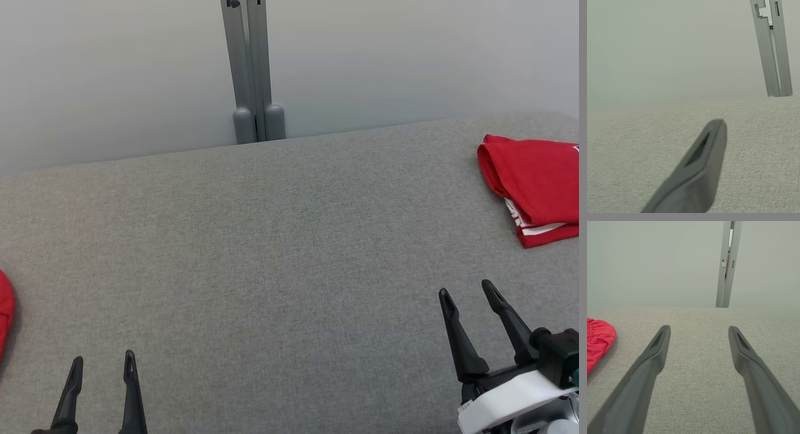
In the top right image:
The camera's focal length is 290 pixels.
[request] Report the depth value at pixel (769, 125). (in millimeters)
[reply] Around 416 mm
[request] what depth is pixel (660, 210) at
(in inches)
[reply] Around 3.0 in
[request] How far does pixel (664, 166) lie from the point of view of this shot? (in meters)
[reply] Around 0.399 m
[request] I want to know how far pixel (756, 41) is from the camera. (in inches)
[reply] Around 31.2 in
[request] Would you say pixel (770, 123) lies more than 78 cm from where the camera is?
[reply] No
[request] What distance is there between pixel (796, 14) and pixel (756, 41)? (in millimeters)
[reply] Around 134 mm
